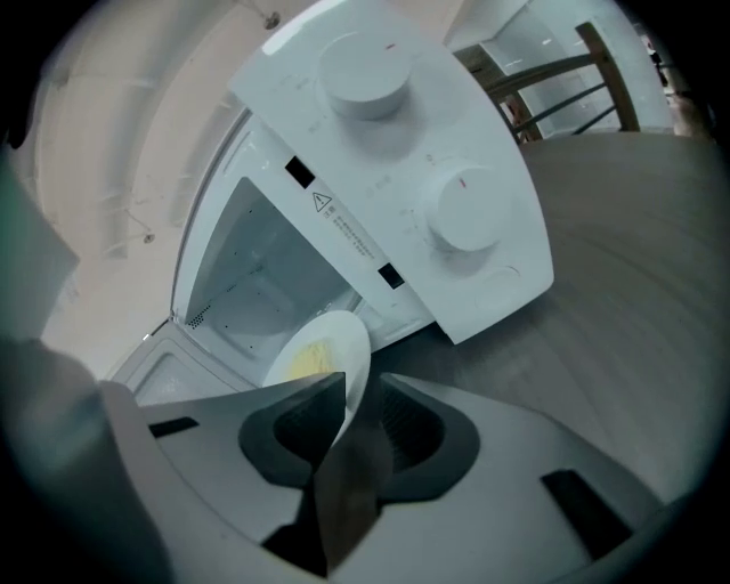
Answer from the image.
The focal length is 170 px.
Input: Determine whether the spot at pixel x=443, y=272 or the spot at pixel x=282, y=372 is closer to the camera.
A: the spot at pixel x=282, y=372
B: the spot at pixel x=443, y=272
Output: B
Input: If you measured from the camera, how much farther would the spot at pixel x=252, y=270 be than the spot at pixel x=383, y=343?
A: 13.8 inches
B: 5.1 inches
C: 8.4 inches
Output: C
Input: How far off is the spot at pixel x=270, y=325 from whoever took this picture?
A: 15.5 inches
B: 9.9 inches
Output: A
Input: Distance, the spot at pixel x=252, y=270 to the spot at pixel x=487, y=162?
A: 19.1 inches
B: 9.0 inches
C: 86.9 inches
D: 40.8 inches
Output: A
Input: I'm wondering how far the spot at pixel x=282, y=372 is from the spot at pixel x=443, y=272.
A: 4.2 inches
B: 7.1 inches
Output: B
